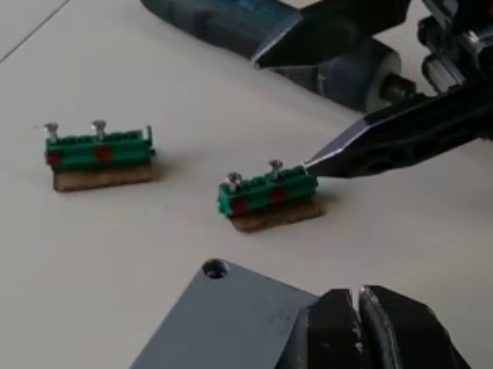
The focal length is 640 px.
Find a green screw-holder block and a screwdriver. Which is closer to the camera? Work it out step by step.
Green screw-holder block: at (119, 149), depth: about 29.1 cm
Screwdriver: at (206, 5), depth: about 35.1 cm
Compare the depths: 29.1 < 35.1
Closer to the camera: green screw-holder block
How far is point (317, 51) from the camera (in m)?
0.271
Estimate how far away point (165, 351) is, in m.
0.169
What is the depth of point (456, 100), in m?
0.235
